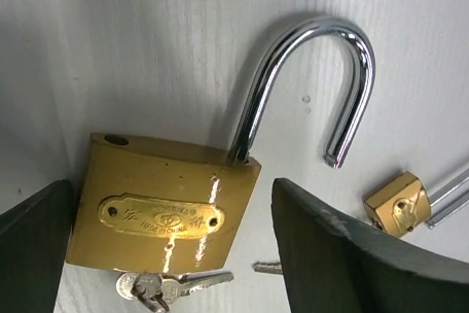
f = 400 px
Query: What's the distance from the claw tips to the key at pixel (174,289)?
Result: Around 5.7 centimetres.
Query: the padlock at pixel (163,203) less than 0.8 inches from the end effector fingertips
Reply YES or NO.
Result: YES.
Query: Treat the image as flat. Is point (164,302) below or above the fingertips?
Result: Below.
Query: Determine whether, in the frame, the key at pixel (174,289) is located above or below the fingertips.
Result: Below.
